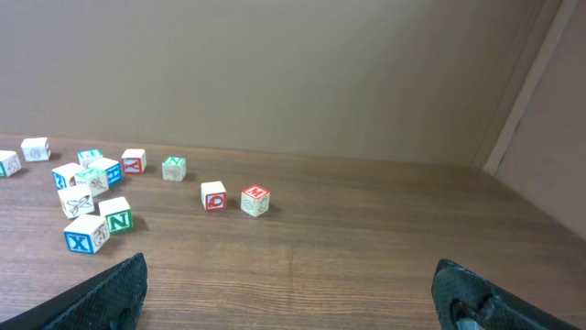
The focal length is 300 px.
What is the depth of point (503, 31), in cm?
56.5
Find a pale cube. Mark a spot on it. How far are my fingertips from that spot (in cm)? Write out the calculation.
Where the fingertips would meet: pixel (289, 273), depth: about 9.5 cm
Pale cube: pixel (86, 232), depth: about 31.7 cm
Ahead = object depth - fingertip depth = 31.7 - 9.5 = 22.2 cm
Right of the fingertips: about -21.9 cm
Down from the fingertips: about 3.9 cm
Distance = sqrt(ahead^2 + right^2 + down^2) = sqrt(22.2^2 + (-21.9)^2 + 3.9^2) = 31.4 cm
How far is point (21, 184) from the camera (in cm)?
43.1
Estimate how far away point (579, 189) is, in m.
0.499
